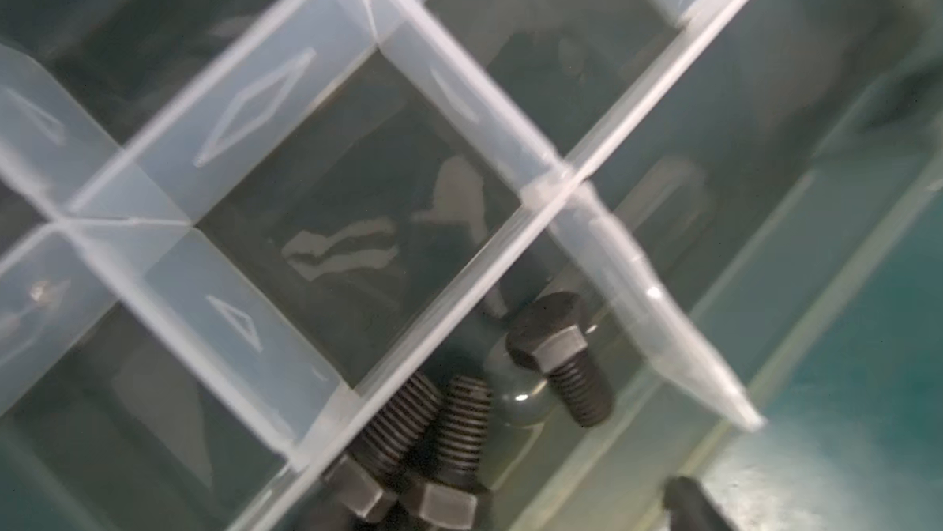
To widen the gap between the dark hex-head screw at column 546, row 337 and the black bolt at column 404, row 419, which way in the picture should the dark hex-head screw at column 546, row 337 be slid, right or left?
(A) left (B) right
B
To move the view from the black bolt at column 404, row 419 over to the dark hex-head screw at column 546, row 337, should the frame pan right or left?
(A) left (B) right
B
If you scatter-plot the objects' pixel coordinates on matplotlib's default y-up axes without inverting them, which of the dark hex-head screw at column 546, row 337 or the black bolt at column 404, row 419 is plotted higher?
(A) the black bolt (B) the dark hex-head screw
A
